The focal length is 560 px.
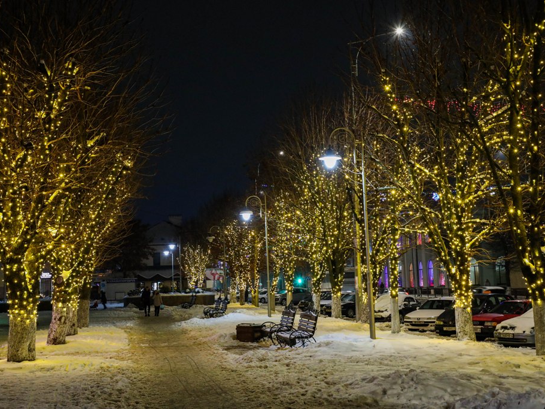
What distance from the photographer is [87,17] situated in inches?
559

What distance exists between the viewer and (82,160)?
1361cm

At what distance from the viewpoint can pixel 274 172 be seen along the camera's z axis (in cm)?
3919

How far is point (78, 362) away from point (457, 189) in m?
10.9

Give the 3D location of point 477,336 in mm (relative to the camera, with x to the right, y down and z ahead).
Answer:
(7454, 4816, 20396)

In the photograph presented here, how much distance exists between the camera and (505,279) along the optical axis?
60.6 metres

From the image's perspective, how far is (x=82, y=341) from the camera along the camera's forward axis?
18.5 meters

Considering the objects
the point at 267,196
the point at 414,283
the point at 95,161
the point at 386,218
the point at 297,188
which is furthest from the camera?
the point at 414,283

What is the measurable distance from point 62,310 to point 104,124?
716 cm

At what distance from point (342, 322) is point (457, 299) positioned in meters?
8.13

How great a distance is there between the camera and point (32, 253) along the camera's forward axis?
47.2ft

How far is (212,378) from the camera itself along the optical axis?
1168cm

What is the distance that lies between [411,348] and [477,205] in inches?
573

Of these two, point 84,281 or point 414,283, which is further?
point 414,283

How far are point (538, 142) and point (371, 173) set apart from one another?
30.3 ft

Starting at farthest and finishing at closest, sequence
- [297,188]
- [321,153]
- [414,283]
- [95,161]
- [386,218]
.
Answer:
[414,283], [297,188], [321,153], [386,218], [95,161]

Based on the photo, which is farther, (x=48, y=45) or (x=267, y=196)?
(x=267, y=196)

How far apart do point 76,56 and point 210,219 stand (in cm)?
5396

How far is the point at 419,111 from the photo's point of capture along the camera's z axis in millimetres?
16010

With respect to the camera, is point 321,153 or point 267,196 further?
point 267,196

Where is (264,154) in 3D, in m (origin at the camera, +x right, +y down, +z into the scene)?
(-0.63, -3.75, 42.62)

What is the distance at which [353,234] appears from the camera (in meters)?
27.4

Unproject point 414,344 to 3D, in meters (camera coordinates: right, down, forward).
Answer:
(3.79, 3.70, 14.92)
